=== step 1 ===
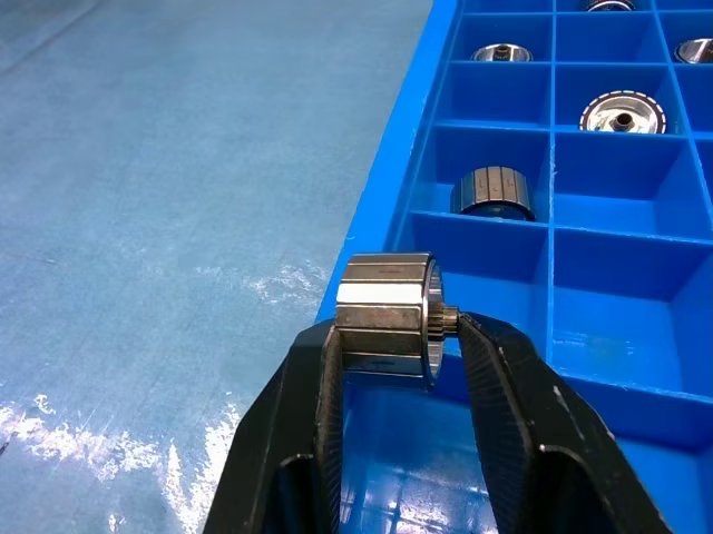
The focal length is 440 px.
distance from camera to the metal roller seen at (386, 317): 9.4 centimetres
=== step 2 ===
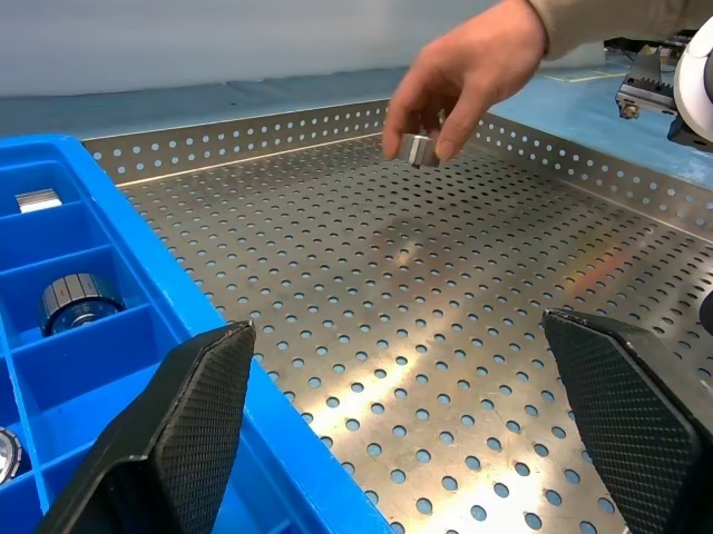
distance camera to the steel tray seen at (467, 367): 23.7 centimetres
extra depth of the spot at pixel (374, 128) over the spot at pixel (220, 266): 22.8 centimetres
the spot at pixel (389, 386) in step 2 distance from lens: 22.0 centimetres
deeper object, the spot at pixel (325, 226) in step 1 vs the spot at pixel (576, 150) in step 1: the spot at pixel (325, 226) in step 1
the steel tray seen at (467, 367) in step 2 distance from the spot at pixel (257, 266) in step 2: 14.6 centimetres
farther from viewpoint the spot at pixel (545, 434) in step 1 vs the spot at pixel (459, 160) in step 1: the spot at pixel (459, 160) in step 1
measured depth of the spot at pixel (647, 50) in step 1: 23.2 centimetres
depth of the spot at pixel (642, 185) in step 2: 41.1 centimetres
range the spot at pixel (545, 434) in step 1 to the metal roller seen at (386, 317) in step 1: 4.1 centimetres
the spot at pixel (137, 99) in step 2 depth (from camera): 53.3 centimetres
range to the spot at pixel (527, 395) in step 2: 22.7 centimetres
